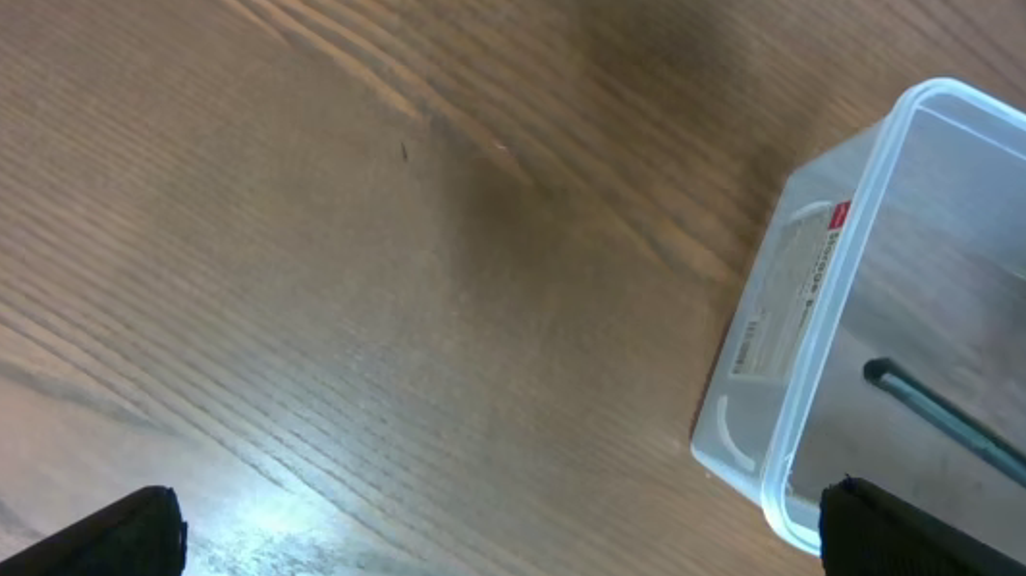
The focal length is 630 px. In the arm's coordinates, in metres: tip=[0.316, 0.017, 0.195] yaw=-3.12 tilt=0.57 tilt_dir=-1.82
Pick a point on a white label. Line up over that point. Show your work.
White label: at (774, 328)
Where the gripper would land: (448, 399)
Gap right in the picture ≈ 0.128 m
Gap up in the picture ≈ 0.033 m
Picture right, in the arm's axes = (cos(yaw), sin(yaw)) = (cos(-3.12), sin(-3.12)) = (-1.000, -0.022)
Picture up, in the arm's axes = (-sin(yaw), cos(yaw)) = (0.022, -1.000)
Move = gap right · picture right + gap up · picture up = 0.128 · (-1.000, -0.022) + 0.033 · (0.022, -1.000) = (-0.127, -0.036) m
New position = tip + move = (0.316, 0.017) + (-0.127, -0.036) = (0.189, -0.019) m
Length of the move = √((-0.127)² + (-0.036)²) = 0.132 m
Lined up already (within 0.02 m)? 0.132 ≥ 0.02, so no
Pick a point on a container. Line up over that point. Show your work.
Container: at (945, 262)
Where the gripper would land: (448, 399)
Gap right in the picture ≈ 0.272 m
Gap up in the picture ≈ 0.072 m
Picture right, in the arm's axes = (cos(yaw), sin(yaw)) = (cos(-3.12), sin(-3.12)) = (-1.000, -0.022)
Picture up, in the arm's axes = (-sin(yaw), cos(yaw)) = (0.022, -1.000)
Move = gap right · picture right + gap up · picture up = 0.272 · (-1.000, -0.022) + 0.072 · (0.022, -1.000) = (-0.270, -0.078) m
New position = tip + move = (0.316, 0.017) + (-0.270, -0.078) = (0.046, -0.061) m
Length of the move = √((-0.270)² + (-0.078)²) = 0.281 m
Lined up already (within 0.02 m)? 0.281 ≥ 0.02, so no
